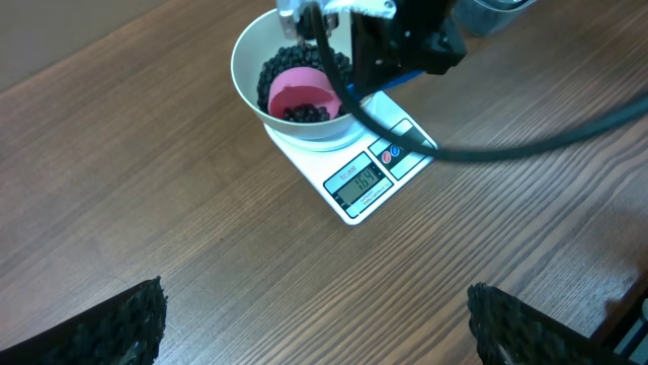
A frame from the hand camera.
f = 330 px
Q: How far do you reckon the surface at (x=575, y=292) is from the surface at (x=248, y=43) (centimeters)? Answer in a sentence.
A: The surface at (x=575, y=292) and the surface at (x=248, y=43) are 46.3 cm apart.
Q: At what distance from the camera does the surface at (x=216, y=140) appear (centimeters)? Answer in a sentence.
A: Relative to the camera, the surface at (x=216, y=140) sits at a depth of 43.4 cm.
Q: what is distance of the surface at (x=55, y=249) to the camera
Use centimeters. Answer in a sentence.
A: The z-distance from the camera to the surface at (x=55, y=249) is 38.5 cm.
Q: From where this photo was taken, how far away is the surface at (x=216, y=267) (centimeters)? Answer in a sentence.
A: The distance from the camera to the surface at (x=216, y=267) is 37.6 cm.
